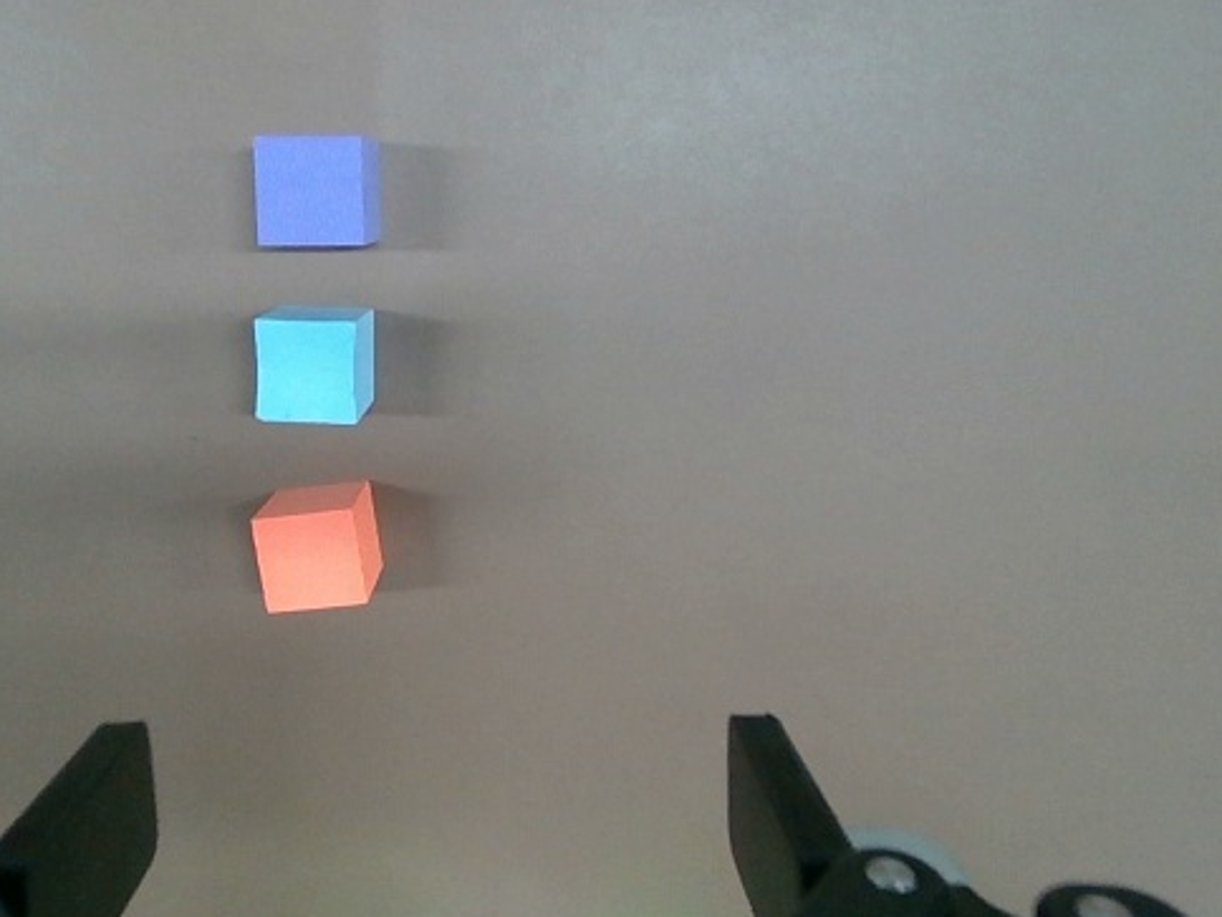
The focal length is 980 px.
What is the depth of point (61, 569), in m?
0.65
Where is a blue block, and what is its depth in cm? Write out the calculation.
Pixel: (316, 185)
Edges: (256, 191), (377, 191)
Span in pixels = 377 - 256 = 121 px
Physical span ≈ 6.6 cm
Depth = focal length · physical span / span in pixels = 980 · 6.6 / 121 = 53.5 cm
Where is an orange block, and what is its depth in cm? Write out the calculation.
Pixel: (316, 539)
Edges: (311, 489), (324, 607)
Span in pixels = √((324 - 311)² + (607 - 489)²) = 119 px
Physical span ≈ 7.3 cm
Depth = focal length · physical span / span in pixels = 980 · 7.3 / 119 = 60.1 cm
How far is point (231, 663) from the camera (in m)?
0.66
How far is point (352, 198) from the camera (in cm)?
53.6
